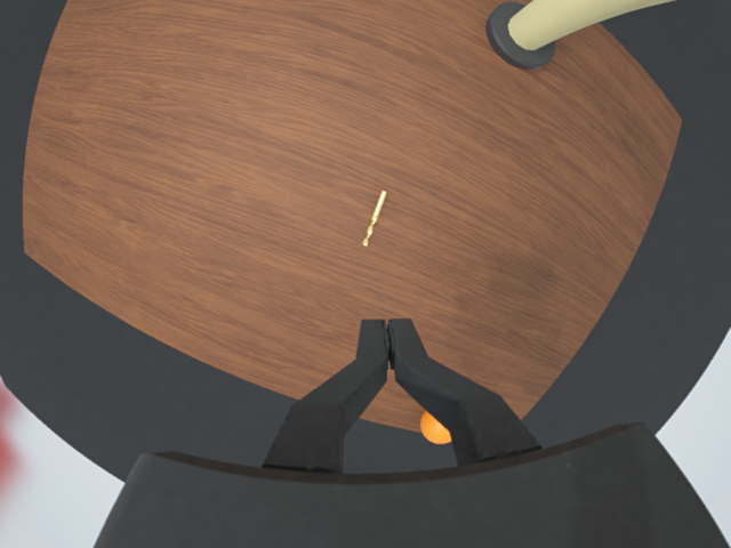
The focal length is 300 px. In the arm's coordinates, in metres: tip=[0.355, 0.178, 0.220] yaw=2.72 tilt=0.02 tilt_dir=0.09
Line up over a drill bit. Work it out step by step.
Drill bit: pixel (375, 216)
Spot straight below the gripper: (371, 216)
Offset right in the image ≈ 0.004 m
Offset up in the image ≈ 0.001 m
Image right, in the arm's axes = (cos(yaw), sin(yaw)) = (cos(2.72), sin(2.72)) = (-0.912, 0.409)
Image up, in the arm's axes = (-sin(yaw), cos(yaw)) = (-0.409, -0.912)
Move = offset right × image right + offset up × image up = 0.004 × (-0.912, 0.409) + 0.001 × (-0.409, -0.912) = (-0.004, 0.001) m
Goal = tip + move = (0.355, 0.178) + (-0.004, 0.001) = (0.351, 0.179) m
Length of the move = √((-0.004)² + 0.001²) = 0.004 m
Lined up before moving (within 0.02 m)? 0.004 < 0.02, so yes
